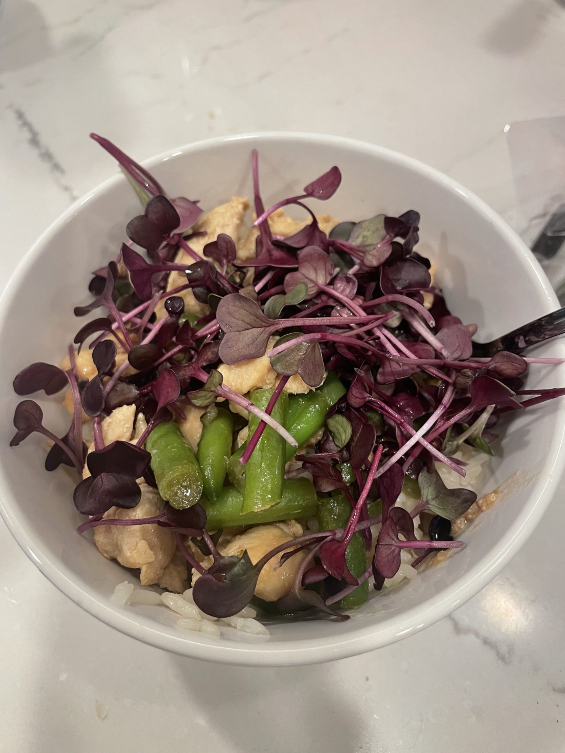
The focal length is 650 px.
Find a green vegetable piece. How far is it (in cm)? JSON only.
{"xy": [266, 455], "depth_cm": 16.9}
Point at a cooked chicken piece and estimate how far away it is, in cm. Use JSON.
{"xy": [211, 229], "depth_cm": 21.2}
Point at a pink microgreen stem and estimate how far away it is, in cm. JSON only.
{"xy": [361, 499], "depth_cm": 16.5}
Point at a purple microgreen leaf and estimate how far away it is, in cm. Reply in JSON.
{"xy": [242, 329], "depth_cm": 17.1}
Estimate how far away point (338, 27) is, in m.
0.30
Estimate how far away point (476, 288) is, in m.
0.21
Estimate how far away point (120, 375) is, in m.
0.19
